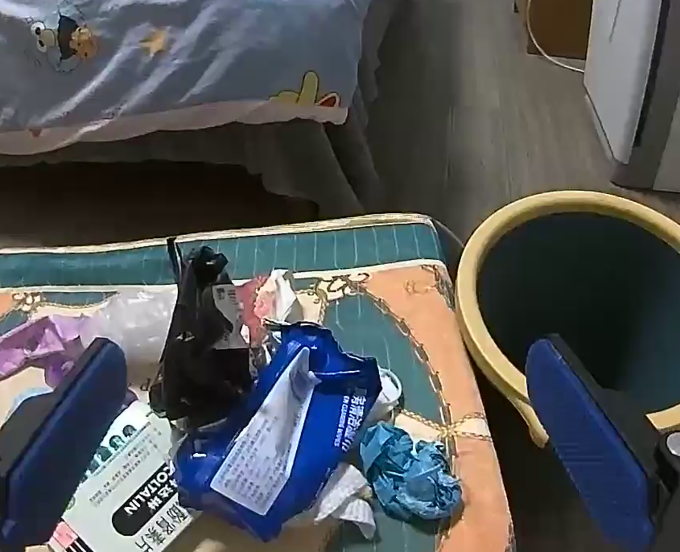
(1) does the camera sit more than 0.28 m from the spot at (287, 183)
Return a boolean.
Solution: true
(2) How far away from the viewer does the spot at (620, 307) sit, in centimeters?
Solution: I'd estimate 48.7 cm.
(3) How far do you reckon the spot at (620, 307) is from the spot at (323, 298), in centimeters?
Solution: Somewhere around 33.0 cm.
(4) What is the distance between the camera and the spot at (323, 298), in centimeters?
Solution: Depth: 42.9 cm.
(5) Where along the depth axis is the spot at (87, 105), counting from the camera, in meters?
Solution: The spot at (87, 105) sits about 0.657 m away.
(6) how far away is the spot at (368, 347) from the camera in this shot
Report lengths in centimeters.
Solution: About 39.2 cm.
